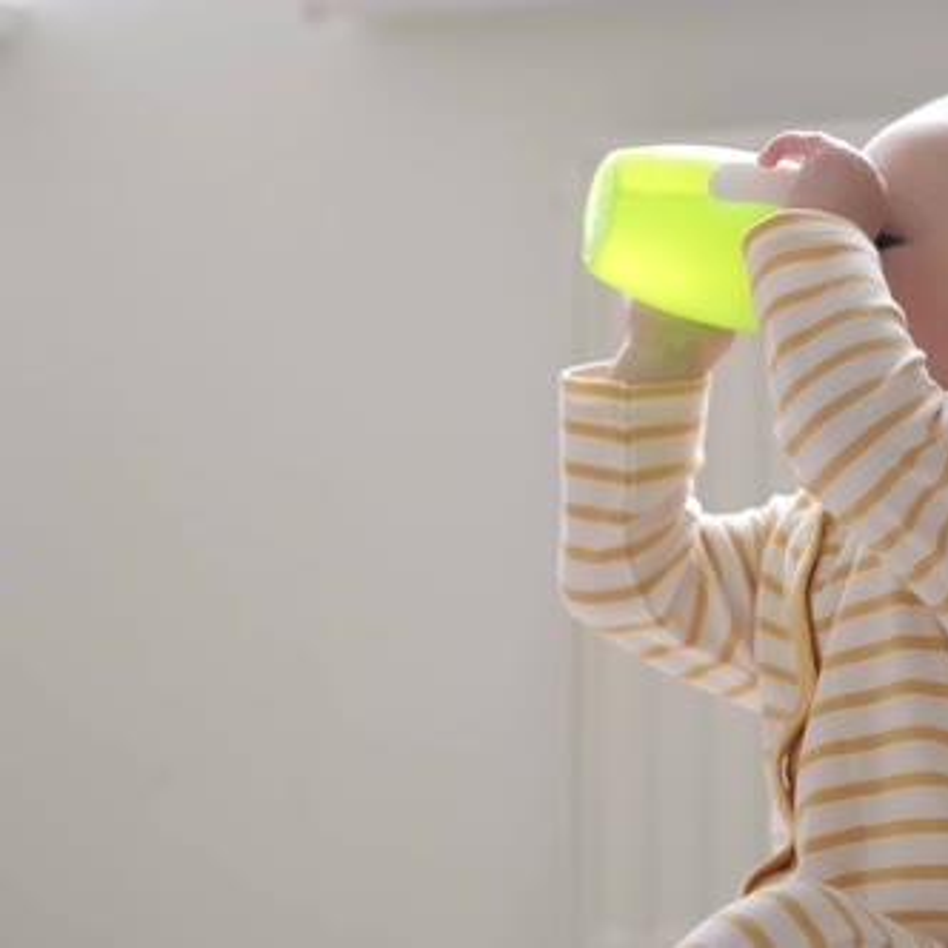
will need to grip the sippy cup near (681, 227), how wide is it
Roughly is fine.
about 7 centimetres
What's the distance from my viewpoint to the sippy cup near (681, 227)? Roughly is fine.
about 139 centimetres
